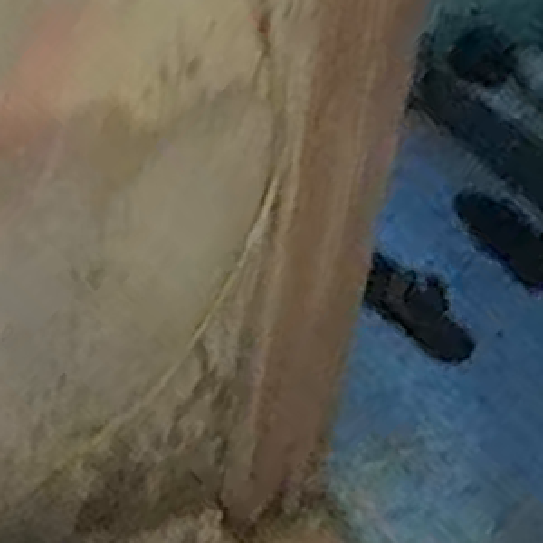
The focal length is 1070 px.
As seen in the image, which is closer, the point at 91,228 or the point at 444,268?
the point at 91,228

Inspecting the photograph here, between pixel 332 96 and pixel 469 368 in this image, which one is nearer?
pixel 332 96

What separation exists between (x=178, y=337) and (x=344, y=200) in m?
0.242

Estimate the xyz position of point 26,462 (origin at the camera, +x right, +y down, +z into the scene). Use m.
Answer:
(-0.282, 0.220, 1.199)

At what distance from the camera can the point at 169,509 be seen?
4.422 ft

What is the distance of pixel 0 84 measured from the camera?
91.1 centimetres

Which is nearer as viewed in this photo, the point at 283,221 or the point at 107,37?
the point at 107,37

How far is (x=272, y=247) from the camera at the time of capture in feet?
3.853

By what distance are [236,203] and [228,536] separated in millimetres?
479

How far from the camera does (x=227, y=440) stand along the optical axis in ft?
4.371

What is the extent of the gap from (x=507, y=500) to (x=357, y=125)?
59.5 cm

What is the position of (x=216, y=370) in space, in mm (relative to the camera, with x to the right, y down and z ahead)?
(-66, 117, 1267)

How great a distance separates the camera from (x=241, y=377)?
1.281 m

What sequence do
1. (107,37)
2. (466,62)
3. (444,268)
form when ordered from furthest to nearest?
1. (466,62)
2. (444,268)
3. (107,37)

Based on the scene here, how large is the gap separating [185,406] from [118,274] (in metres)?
0.230

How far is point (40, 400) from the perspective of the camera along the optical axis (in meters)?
1.174

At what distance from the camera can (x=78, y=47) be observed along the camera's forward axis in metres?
0.936

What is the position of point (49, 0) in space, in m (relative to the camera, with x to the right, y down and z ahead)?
(-0.187, -0.229, 0.894)

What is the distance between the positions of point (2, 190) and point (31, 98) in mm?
101

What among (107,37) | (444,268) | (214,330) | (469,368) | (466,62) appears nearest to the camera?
(107,37)

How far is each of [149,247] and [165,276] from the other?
49mm

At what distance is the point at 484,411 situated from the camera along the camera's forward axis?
5.657 feet

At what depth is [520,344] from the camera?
1.843 metres
